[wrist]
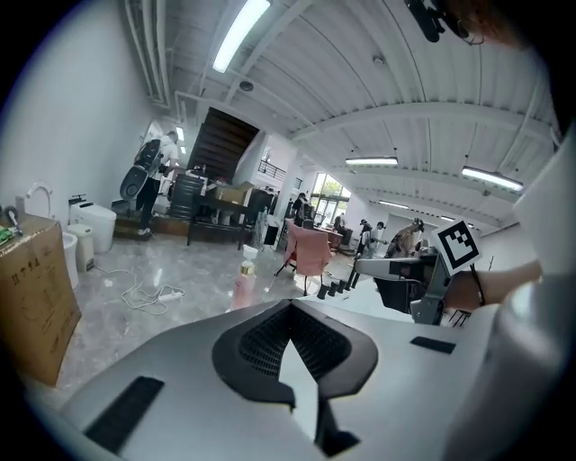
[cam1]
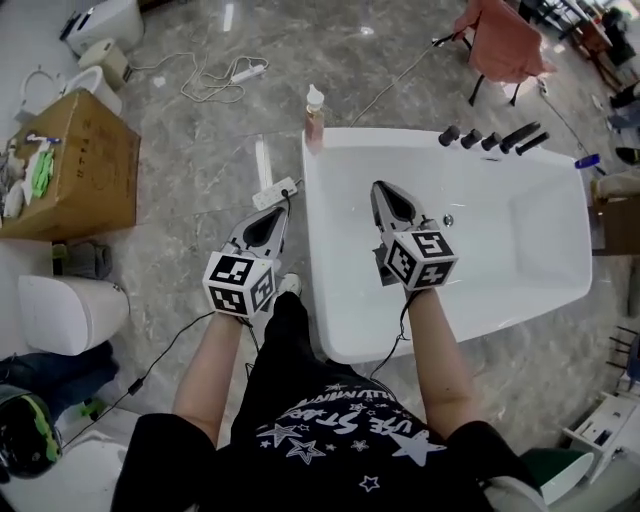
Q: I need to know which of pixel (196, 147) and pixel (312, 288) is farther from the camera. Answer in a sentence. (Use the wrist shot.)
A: Given pixel (196, 147) and pixel (312, 288), the farther one from the lens is pixel (196, 147).
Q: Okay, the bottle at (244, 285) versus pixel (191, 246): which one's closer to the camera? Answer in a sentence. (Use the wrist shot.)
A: Comparing the bottle at (244, 285) and pixel (191, 246), the smaller distance from the camera belongs to the bottle at (244, 285).
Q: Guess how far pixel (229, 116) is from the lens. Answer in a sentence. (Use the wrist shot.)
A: Relative to the camera, pixel (229, 116) sits at a depth of 2.41 meters.
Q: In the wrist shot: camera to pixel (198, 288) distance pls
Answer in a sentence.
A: The distance between the lens and pixel (198, 288) is 1.19 meters.
